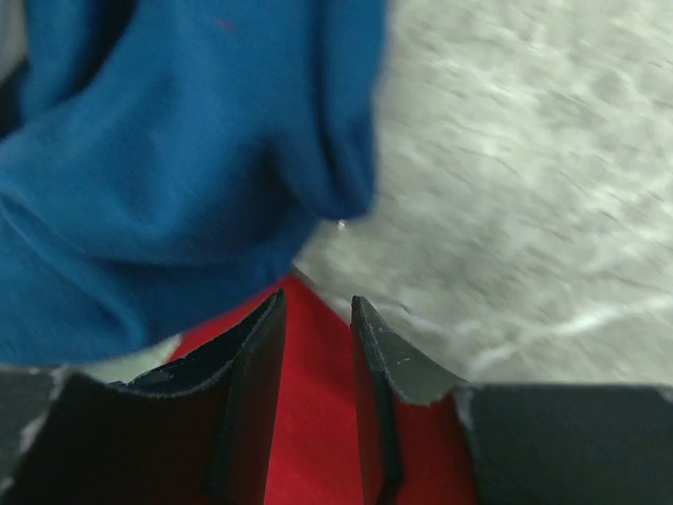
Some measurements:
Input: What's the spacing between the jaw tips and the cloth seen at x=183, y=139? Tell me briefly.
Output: I'd put it at 87 mm.
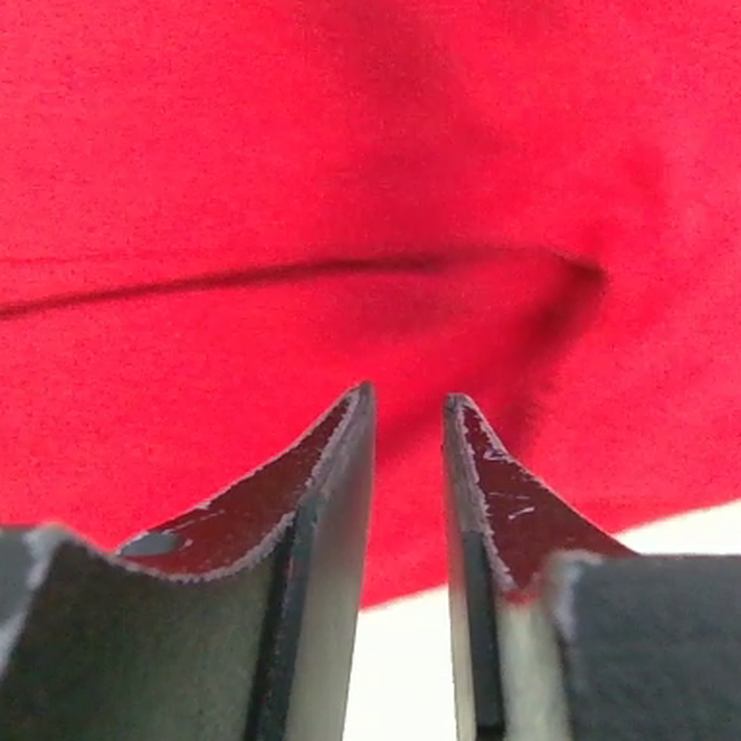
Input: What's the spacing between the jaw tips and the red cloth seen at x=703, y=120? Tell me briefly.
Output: I'd put it at 135 mm.
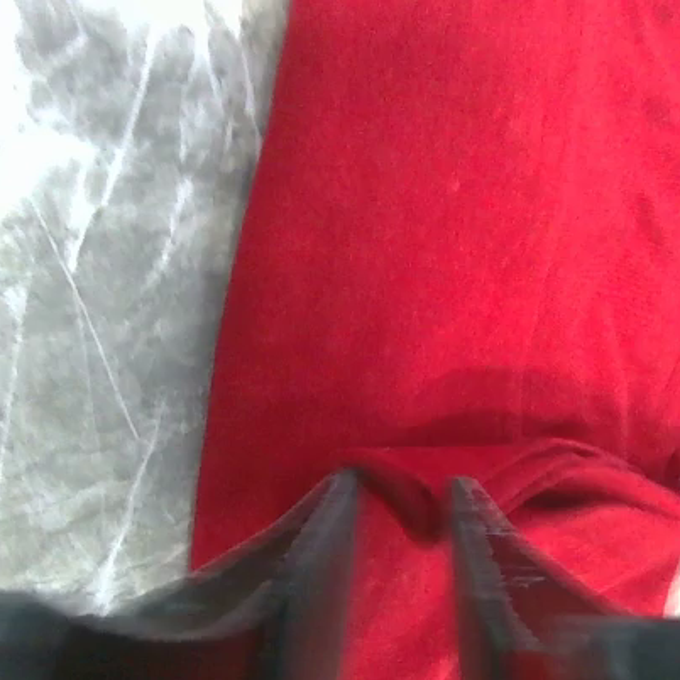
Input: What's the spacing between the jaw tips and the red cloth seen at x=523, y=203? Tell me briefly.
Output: I'd put it at 103 mm.
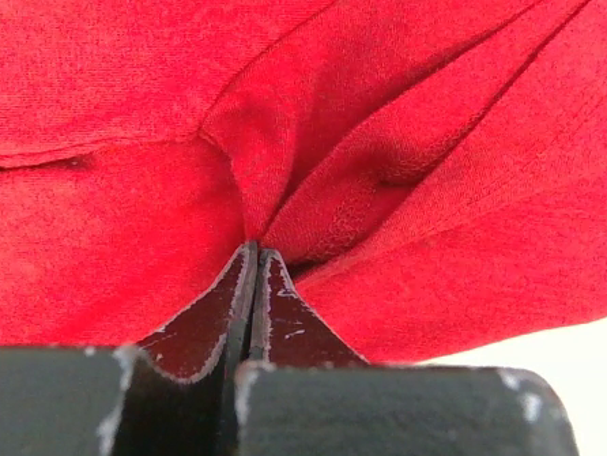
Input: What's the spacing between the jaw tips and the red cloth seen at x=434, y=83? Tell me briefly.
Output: I'd put it at 69 mm.
